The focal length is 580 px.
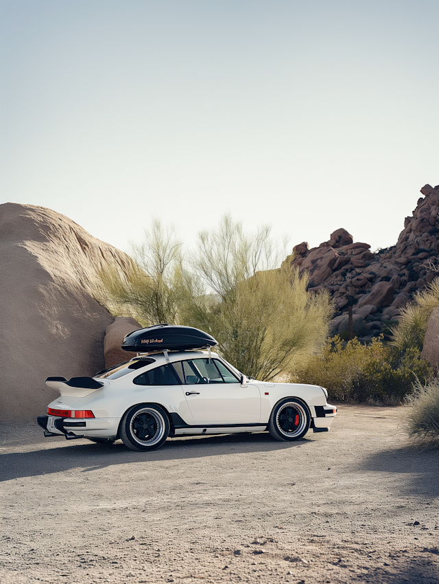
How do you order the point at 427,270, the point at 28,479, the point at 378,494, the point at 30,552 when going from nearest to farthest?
the point at 30,552 < the point at 378,494 < the point at 28,479 < the point at 427,270

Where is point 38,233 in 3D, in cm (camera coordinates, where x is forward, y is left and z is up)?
(1666, 522, 169)

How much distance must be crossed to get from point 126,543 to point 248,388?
5.14 meters

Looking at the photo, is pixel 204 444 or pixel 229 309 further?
pixel 229 309

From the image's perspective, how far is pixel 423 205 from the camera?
56.1 metres

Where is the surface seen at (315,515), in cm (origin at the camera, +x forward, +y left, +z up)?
(512, -85, -197)

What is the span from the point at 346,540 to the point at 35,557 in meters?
2.31

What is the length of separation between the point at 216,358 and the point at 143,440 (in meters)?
1.75

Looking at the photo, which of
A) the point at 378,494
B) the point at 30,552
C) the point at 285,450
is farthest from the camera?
the point at 285,450

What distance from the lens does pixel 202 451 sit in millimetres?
8766

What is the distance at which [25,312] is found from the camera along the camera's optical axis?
14.3 metres

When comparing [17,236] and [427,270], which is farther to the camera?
[427,270]

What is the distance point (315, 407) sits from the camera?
973cm

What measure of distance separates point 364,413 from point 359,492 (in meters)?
9.80

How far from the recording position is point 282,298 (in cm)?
1673

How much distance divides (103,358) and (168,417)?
6377 mm

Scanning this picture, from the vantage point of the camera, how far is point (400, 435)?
10297 millimetres

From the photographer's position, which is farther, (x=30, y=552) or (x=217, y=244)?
(x=217, y=244)

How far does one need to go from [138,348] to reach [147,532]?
5072mm

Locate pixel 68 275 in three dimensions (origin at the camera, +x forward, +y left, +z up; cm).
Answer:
(1599, 418, 46)

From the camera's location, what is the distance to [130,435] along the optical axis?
8.73 metres

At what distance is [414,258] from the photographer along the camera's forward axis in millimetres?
51312

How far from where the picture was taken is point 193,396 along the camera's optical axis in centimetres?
905
